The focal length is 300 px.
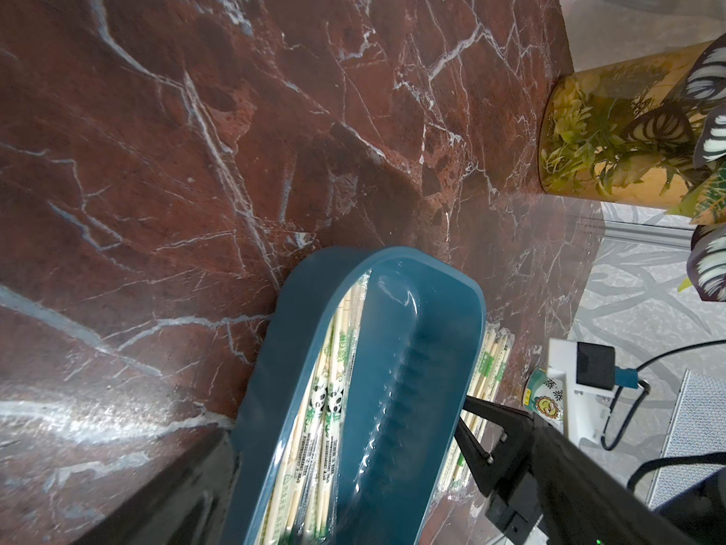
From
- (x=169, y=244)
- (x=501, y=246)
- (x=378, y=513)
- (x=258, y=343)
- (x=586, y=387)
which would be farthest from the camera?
(x=501, y=246)

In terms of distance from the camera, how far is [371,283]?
0.767 ft

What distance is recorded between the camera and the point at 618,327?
0.676m

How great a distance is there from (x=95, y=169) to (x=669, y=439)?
0.835 meters

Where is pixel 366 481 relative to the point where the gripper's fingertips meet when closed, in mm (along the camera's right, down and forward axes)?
(-2, 126, 180)

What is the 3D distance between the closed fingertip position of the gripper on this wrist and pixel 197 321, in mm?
117

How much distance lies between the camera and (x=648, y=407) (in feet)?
1.993

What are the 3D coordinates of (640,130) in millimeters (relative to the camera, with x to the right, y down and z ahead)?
(287, -137, 295)

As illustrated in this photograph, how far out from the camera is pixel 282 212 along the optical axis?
180 millimetres

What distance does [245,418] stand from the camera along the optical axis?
167 millimetres

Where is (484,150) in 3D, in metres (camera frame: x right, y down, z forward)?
(0.122, -0.114, 0.297)

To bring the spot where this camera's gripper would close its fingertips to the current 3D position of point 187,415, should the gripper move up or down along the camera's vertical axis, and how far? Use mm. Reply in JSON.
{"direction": "down", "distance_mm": 22}

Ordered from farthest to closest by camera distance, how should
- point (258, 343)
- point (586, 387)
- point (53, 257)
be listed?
point (586, 387) → point (258, 343) → point (53, 257)

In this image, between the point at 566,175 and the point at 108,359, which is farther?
the point at 566,175

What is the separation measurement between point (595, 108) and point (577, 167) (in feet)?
0.197

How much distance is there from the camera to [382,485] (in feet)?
0.877

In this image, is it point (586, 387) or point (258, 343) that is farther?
point (586, 387)

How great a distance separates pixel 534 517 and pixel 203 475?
24.7cm

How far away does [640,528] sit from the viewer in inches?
2.11

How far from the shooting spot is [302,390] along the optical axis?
5.22 inches

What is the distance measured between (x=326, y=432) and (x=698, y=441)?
28.69 inches

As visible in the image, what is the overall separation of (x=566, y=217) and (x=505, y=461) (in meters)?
0.415

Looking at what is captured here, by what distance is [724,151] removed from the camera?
0.696 feet

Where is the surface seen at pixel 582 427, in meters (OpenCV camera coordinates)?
(0.189, 0.124, 0.249)

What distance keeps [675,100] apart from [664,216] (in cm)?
52.1

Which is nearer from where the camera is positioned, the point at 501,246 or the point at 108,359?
the point at 108,359

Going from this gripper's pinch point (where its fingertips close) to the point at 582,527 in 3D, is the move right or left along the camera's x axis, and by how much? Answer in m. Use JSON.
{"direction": "right", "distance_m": 0.046}
